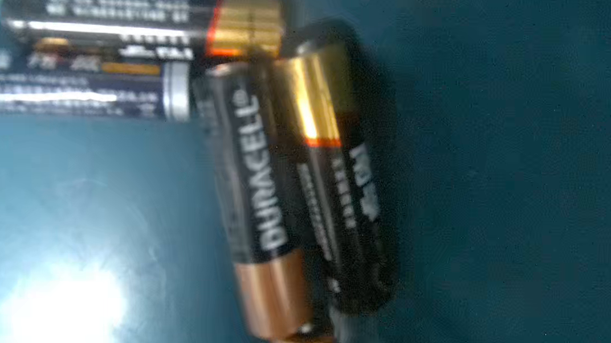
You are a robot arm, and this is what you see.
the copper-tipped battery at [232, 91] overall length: 5 cm
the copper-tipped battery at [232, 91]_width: 1 cm
